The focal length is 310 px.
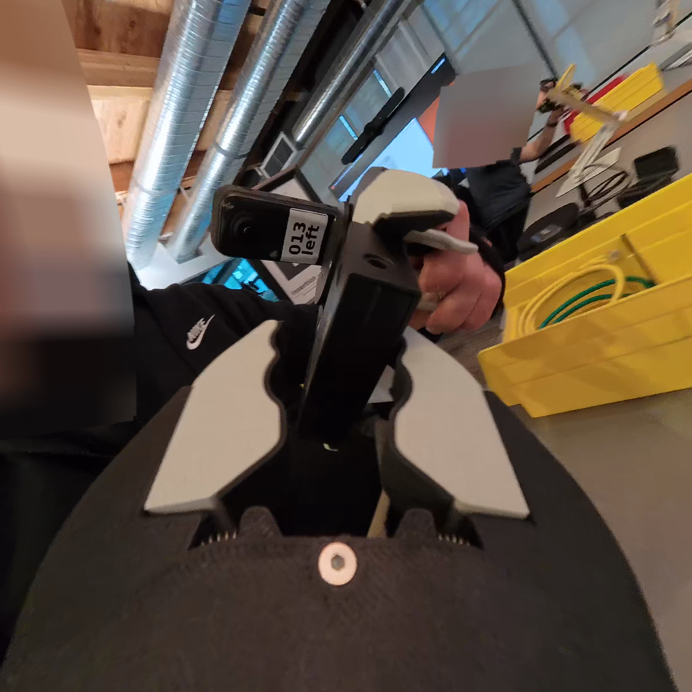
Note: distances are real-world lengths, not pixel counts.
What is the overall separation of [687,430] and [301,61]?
4831 millimetres

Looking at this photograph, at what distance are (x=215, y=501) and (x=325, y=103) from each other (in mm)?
5132

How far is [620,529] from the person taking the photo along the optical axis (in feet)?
0.695

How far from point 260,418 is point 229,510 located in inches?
0.89

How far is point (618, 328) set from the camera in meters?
0.251

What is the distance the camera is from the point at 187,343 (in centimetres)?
37.8

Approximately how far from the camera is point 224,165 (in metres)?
3.600

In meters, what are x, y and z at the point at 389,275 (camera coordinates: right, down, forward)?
(0.013, -0.022, 0.098)

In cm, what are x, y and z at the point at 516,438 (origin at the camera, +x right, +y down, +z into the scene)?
(4.1, 2.3, 7.7)

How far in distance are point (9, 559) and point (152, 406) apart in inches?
5.88

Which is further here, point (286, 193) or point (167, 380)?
point (286, 193)

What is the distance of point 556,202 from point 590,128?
72.5cm

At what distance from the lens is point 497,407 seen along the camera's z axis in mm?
86

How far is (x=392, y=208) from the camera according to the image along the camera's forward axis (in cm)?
11.3

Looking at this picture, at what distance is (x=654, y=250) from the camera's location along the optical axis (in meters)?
0.368

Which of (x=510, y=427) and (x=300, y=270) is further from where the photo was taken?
(x=300, y=270)

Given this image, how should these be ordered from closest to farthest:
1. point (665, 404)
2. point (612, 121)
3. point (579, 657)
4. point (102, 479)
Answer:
point (579, 657), point (102, 479), point (665, 404), point (612, 121)

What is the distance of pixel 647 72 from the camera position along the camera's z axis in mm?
1275

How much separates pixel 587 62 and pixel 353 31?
2.563 metres

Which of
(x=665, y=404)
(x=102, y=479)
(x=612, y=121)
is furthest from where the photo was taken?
(x=612, y=121)

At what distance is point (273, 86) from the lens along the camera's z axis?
3.061 meters

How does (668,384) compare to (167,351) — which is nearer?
(668,384)

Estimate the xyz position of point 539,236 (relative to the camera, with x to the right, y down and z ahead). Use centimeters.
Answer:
(41.5, -23.6, 69.1)
